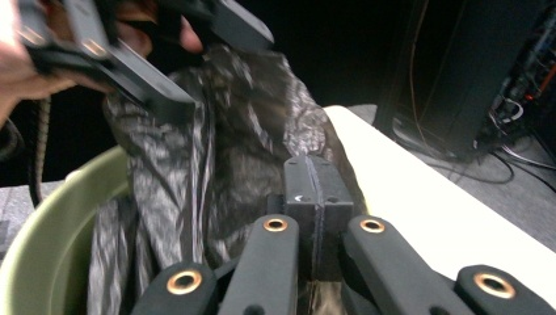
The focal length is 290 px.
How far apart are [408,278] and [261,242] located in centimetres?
3.2

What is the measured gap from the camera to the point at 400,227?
1.357ft

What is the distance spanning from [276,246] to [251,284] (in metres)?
0.013

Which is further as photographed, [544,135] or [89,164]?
[544,135]

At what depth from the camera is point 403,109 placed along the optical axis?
1.659 metres

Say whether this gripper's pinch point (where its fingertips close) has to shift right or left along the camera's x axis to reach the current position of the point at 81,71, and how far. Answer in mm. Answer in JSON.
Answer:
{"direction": "left", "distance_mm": 99}

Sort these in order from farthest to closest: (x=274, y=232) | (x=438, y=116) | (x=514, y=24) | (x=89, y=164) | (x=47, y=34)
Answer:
(x=438, y=116)
(x=514, y=24)
(x=89, y=164)
(x=47, y=34)
(x=274, y=232)

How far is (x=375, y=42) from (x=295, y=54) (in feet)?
1.500

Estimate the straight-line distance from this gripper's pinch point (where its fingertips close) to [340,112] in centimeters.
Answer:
59.7

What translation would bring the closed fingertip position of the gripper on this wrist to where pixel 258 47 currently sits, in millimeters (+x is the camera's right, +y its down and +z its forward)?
(-21, -77, 71)

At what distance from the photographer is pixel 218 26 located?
183 mm

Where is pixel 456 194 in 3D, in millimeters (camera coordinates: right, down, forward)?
(299, 63, 473)

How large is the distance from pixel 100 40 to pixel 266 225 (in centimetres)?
11.8

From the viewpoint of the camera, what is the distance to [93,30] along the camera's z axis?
129mm

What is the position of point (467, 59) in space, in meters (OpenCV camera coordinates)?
(0.892, -0.458, 1.329)

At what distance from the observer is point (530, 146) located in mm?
1821

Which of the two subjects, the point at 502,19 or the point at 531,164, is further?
the point at 531,164

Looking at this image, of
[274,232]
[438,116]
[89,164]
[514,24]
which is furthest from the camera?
[438,116]

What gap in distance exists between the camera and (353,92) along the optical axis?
158.9 centimetres

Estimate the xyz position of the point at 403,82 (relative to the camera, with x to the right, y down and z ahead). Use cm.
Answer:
(67.9, -40.7, 153.6)

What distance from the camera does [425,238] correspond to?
40.0cm

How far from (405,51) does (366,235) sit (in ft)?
5.219

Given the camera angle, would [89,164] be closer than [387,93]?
Yes

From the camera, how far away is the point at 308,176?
0.101 m

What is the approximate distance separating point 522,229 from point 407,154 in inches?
47.78

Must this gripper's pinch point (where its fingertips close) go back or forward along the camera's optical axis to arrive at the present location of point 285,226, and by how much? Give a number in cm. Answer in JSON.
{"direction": "back", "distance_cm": 3.8}

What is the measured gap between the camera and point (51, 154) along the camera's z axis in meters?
1.116
